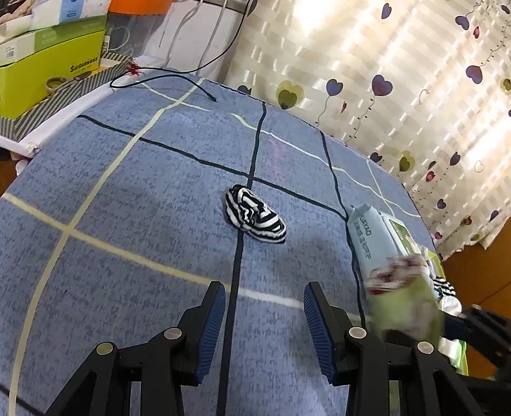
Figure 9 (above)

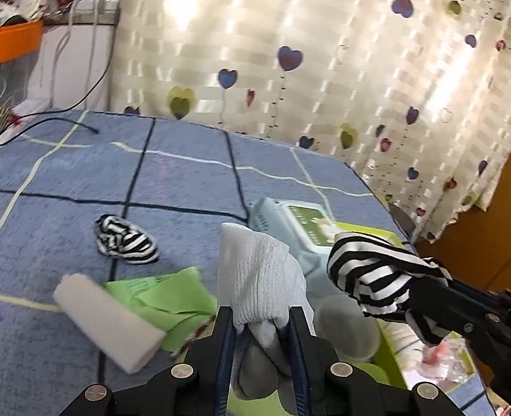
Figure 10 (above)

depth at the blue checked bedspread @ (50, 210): 28.6 cm
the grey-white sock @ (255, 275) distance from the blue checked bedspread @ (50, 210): 30.8 cm
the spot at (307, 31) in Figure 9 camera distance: 43.5 cm
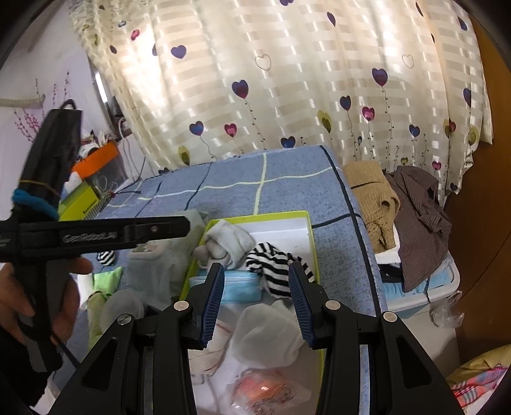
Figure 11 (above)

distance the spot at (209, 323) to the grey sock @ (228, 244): 16.4 cm
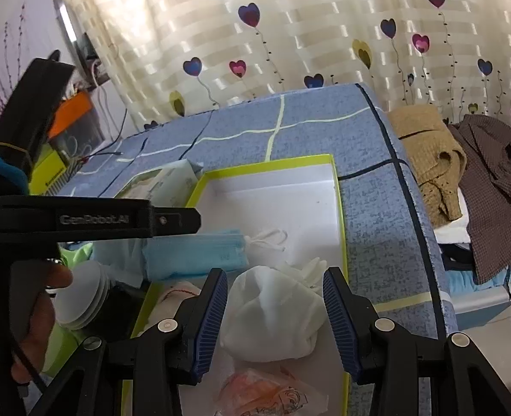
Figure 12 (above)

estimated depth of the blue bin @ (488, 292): 37.8 cm
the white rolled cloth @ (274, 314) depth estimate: 13.8 cm
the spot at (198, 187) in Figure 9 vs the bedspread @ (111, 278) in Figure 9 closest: the bedspread @ (111, 278) in Figure 9
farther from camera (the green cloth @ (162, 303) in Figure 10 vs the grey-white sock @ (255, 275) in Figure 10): the green cloth
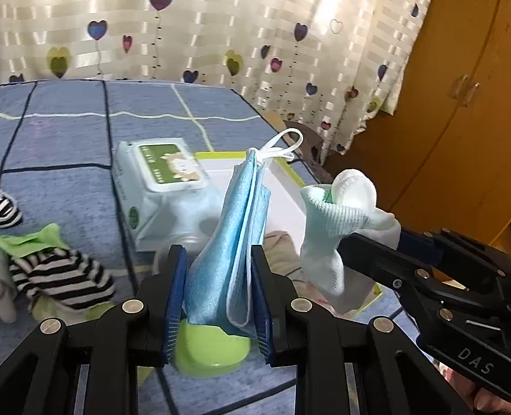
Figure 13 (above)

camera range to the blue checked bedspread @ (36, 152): 29.1 cm
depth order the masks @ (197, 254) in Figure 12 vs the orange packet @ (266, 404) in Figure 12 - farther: the masks
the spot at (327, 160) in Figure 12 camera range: 27.1 cm
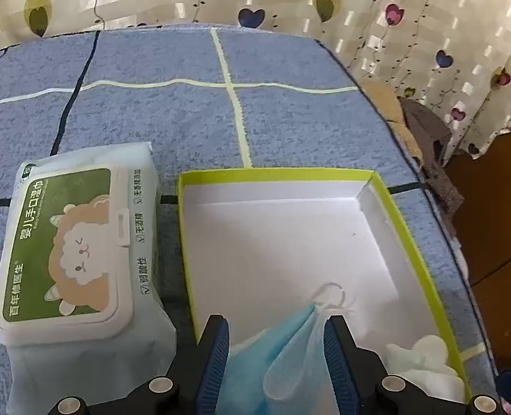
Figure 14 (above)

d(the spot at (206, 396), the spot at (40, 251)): 9.1 cm
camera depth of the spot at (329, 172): 22.9 cm
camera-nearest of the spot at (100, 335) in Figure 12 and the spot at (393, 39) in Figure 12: the spot at (100, 335) in Figure 12
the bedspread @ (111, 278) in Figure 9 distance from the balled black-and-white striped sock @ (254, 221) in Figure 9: 14.8 cm
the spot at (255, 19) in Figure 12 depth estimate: 50.9 cm
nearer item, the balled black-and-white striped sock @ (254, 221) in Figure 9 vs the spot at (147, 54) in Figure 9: the balled black-and-white striped sock @ (254, 221) in Figure 9
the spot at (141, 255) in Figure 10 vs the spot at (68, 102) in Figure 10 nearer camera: the spot at (141, 255) in Figure 10
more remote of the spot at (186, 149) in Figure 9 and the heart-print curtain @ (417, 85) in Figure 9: the heart-print curtain @ (417, 85) in Figure 9
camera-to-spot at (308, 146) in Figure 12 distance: 34.9 cm
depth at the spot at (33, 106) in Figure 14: 25.5 cm
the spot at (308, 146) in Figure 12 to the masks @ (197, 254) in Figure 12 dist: 22.1 cm
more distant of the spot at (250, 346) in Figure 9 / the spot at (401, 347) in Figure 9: the spot at (250, 346) in Figure 9
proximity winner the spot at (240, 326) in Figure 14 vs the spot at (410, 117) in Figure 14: the spot at (240, 326) in Figure 14
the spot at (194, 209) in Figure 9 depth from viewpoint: 24.1 cm
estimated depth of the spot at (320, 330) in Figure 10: 21.9 cm
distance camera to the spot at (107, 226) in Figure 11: 8.9 cm
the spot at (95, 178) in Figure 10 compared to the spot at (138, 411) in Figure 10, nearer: the spot at (138, 411) in Figure 10
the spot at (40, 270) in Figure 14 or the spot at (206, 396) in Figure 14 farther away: the spot at (40, 270) in Figure 14
